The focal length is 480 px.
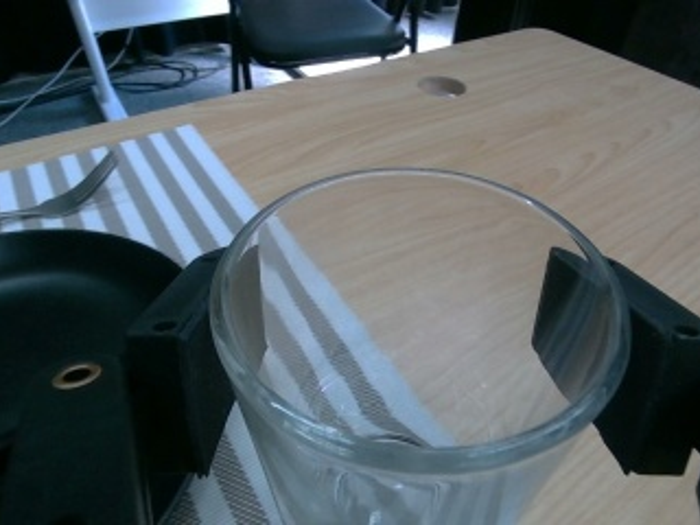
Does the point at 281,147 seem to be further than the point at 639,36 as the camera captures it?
No

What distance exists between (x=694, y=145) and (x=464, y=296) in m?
0.421

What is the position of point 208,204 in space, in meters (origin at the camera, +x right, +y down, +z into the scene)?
(-0.098, -0.041, 0.333)

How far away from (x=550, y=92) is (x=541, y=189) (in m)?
0.178

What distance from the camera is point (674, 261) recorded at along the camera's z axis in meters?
0.302

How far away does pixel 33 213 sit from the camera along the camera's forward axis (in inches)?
12.54

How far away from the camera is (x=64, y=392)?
0.063 m

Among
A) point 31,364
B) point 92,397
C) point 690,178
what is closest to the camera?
point 92,397

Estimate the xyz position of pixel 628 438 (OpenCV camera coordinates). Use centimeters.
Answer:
(4.5, 2.9, 7.6)

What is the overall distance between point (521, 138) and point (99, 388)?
41.1 cm

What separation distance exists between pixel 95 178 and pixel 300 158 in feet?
0.491

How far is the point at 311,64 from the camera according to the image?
1.033 m

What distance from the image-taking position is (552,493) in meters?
0.198

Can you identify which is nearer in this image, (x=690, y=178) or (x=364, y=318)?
(x=364, y=318)

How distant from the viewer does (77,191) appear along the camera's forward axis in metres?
0.334

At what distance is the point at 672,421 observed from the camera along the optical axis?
0.071 m

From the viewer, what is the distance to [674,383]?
0.069 m

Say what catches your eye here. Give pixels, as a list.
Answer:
- glass (418,362)
